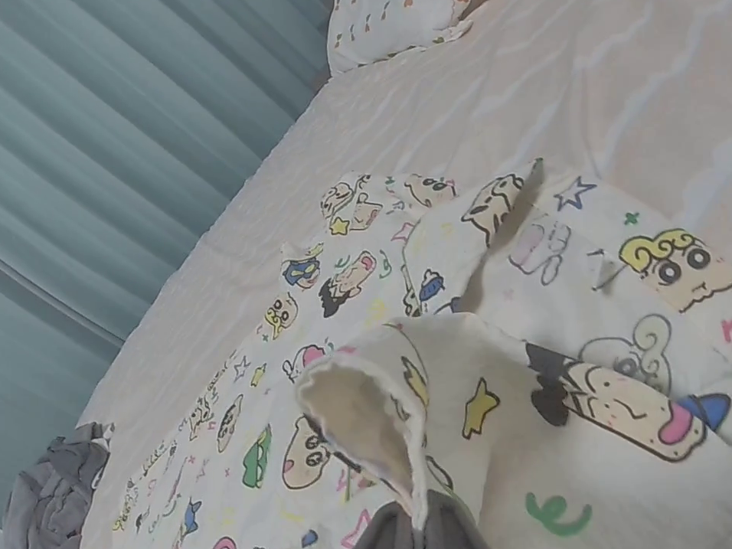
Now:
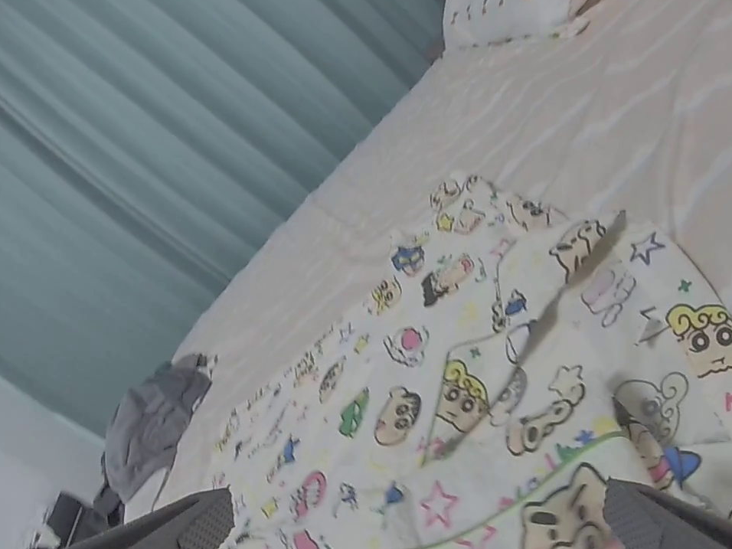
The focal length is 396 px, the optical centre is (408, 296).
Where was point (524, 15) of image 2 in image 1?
[407, 24]
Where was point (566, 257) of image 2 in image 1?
[482, 219]
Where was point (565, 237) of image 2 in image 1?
[477, 200]
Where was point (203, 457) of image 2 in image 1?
[105, 540]
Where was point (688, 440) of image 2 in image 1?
[694, 387]
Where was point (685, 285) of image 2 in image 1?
[632, 217]
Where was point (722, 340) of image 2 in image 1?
[696, 263]
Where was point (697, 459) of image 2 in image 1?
[724, 401]
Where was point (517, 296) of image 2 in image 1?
[432, 276]
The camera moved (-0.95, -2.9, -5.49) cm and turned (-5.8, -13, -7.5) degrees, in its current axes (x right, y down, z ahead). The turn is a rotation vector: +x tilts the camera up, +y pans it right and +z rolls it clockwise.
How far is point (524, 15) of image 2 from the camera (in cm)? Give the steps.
Same point in image 1: (407, 24)
Lens distortion: too large to triangulate
Depth by eye ≈ 61.4 cm
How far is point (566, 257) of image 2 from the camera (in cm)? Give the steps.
Same point in image 1: (482, 219)
Lens distortion: small
Corrected for the turn = (482, 219) rotated by (5.8, 13, 7.5) degrees = (598, 186)
Shift in y = 186 − 257 = -71 px
Pixels from centre = 186 − 296 = -110 px
Depth = (focal length × move down − pixels from centre × move ahead) ÷ shift = (396 × (-2.9) − (-110) × (-5.49)) ÷ (-71) = (-1148.4 − 603.9) ÷ (-71) = -1752.3 ÷ (-71) = 24.7 cm
